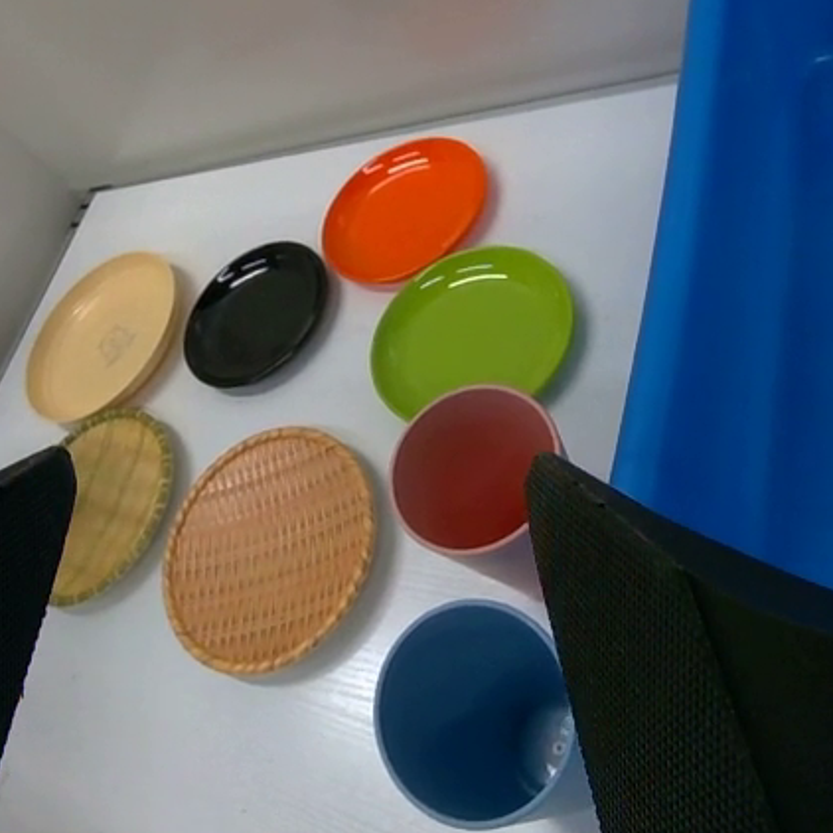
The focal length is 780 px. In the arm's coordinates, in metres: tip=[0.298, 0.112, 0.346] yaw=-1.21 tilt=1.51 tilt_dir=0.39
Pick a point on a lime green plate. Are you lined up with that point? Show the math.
Lime green plate: at (488, 314)
Where the gripper would land if lowered straight down: (664, 747)
Error right in the picture ≈ -0.050 m
Error up in the picture ≈ 0.288 m
Picture right, in the arm's axes = (cos(yaw), sin(yaw)) = (cos(-1.21), sin(-1.21)) = (0.353, -0.936)
Picture up, in the arm's axes = (-sin(yaw), cos(yaw)) = (0.936, 0.353)
Move = error right × picture right + error up × picture up = -0.050 × (0.353, -0.936) + 0.288 × (0.936, 0.353) = (0.252, 0.148) m
Target = tip + move = (0.298, 0.112) + (0.252, 0.148) = (0.550, 0.260) m
Distance to move = √(0.252² + 0.148²) = 0.292 m
Lined up (within 0.02 m)? 0.292 ≥ 0.02, so no
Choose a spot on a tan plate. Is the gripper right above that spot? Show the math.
Tan plate: at (273, 539)
Where the gripper would land if lowered straight down: (664, 747)
Error right in the picture ≈ -0.230 m
Error up in the picture ≈ 0.156 m
Picture right, in the arm's axes = (cos(yaw), sin(yaw)) = (cos(-1.21), sin(-1.21)) = (0.353, -0.936)
Picture up, in the arm's axes = (-sin(yaw), cos(yaw)) = (0.936, 0.353)
Move = error right × picture right + error up × picture up = -0.230 × (0.353, -0.936) + 0.156 × (0.936, 0.353) = (0.065, 0.270) m
Target = tip + move = (0.298, 0.112) + (0.065, 0.270) = (0.363, 0.382) m
Distance to move = √(0.065² + 0.270²) = 0.278 m
Lined up (within 0.02 m)? 0.278 ≥ 0.02, so no
